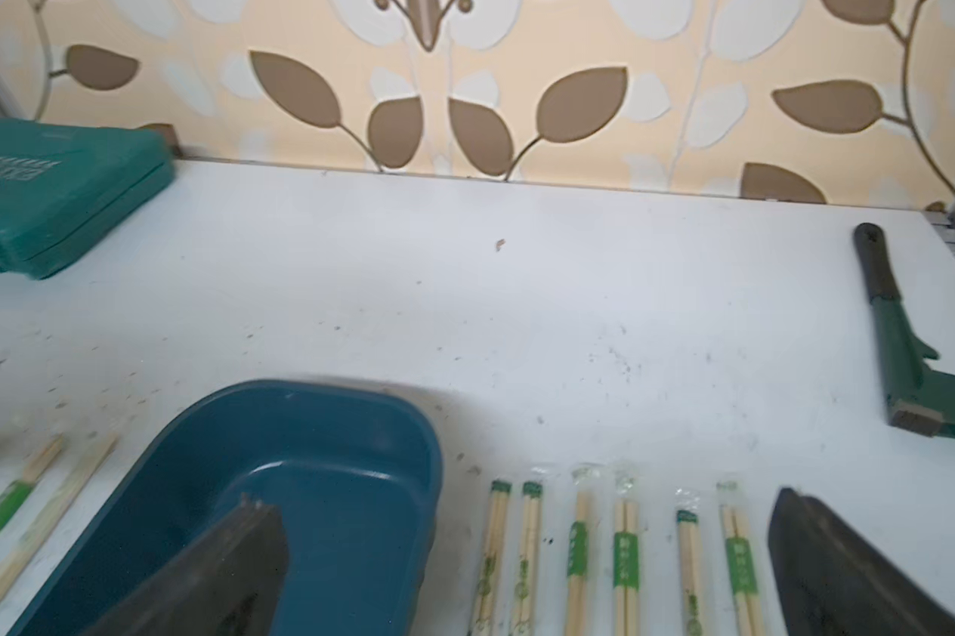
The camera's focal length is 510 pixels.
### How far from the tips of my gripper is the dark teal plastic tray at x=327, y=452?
Around 27.8 centimeters

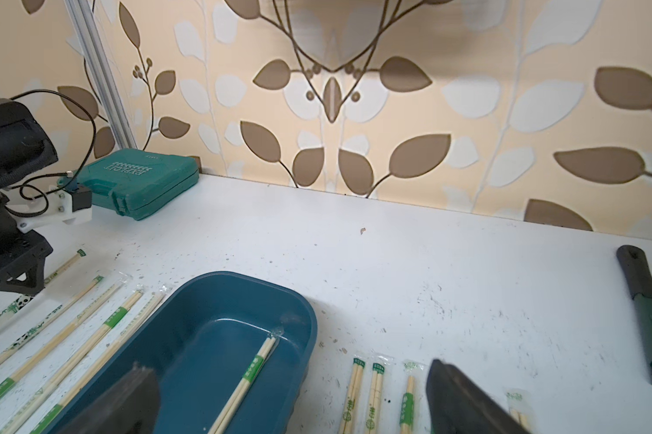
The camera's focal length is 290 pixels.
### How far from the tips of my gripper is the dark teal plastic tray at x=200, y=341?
Around 28.2 centimeters

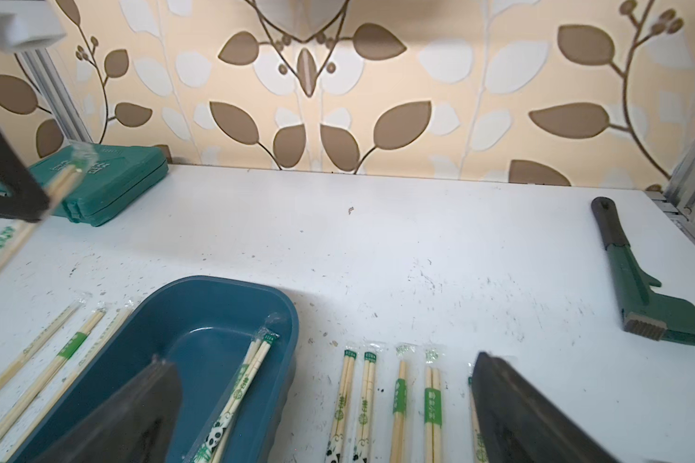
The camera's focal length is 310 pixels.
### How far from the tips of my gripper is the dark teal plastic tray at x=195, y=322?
Around 29.8 centimeters

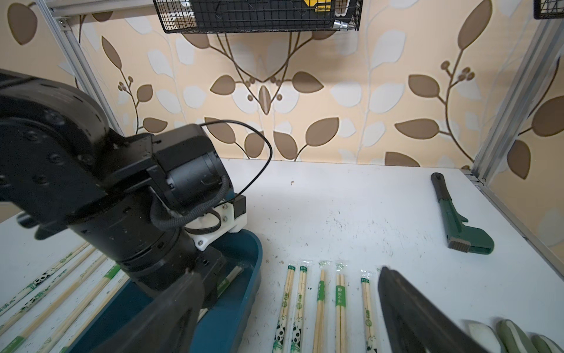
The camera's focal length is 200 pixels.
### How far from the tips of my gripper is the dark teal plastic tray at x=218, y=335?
Around 23.8 centimeters

